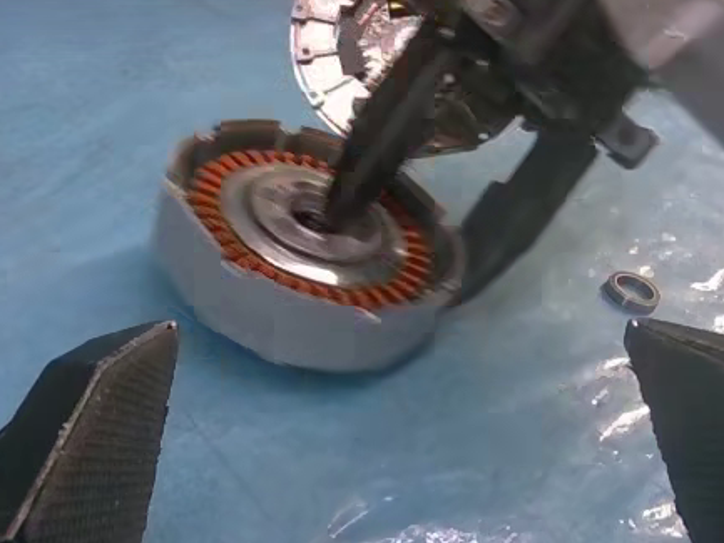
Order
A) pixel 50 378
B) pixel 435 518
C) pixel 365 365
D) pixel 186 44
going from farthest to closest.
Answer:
1. pixel 186 44
2. pixel 365 365
3. pixel 435 518
4. pixel 50 378

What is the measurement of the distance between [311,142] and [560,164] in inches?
3.17

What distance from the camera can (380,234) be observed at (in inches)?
7.97

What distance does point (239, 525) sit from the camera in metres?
0.149

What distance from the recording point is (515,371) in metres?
0.209

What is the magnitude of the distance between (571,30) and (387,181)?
2.46 inches

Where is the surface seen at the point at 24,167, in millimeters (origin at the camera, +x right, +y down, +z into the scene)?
(-130, -40, 247)

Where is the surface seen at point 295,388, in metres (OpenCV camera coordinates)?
(-0.019, 0.033, 0.185)

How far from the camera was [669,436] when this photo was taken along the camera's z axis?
3.66 inches

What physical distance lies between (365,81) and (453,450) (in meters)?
0.133

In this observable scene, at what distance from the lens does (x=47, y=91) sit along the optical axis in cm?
29.8

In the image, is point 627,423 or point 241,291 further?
point 627,423

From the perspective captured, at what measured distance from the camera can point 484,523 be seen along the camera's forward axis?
16.3 centimetres

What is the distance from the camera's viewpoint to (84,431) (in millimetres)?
68

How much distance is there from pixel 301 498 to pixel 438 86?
0.383 ft

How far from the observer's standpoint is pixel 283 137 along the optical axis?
21.9cm

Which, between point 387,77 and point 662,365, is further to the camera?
point 387,77

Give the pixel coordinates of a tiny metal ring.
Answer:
(631, 289)
